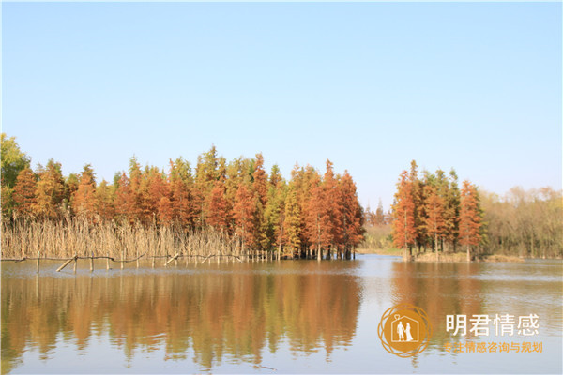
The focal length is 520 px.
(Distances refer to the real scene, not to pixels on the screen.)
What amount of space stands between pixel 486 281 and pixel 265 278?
16933 mm

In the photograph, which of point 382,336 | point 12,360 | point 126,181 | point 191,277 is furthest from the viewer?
point 126,181

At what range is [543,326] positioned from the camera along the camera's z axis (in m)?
20.6

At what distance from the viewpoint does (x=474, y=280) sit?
40.8 m

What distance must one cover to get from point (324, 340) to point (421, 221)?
65071 millimetres

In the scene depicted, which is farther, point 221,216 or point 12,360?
point 221,216

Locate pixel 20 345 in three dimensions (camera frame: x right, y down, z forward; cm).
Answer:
(-776, 470, 1557)

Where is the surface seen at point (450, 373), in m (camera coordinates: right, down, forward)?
(4.43, 4.87, 13.70)

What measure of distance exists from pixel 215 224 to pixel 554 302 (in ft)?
159

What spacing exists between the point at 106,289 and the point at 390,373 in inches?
794

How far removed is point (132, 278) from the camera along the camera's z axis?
117ft

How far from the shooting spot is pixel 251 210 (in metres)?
69.9

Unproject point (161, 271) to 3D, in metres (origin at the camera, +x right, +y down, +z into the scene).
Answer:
(-9.73, 6.83, 42.66)

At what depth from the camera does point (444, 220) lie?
76500mm

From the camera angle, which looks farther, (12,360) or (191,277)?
(191,277)

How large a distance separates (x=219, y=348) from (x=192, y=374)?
8.75 feet

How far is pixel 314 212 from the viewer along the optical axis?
7338 centimetres

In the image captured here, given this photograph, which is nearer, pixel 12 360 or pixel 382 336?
pixel 12 360

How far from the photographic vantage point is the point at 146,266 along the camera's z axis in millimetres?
47594

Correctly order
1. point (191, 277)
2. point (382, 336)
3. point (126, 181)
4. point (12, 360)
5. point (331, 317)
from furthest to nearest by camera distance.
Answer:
point (126, 181)
point (191, 277)
point (331, 317)
point (382, 336)
point (12, 360)

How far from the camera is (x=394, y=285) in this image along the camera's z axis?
3609cm

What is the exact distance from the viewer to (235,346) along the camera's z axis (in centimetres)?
1583

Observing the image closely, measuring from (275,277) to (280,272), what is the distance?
676 cm
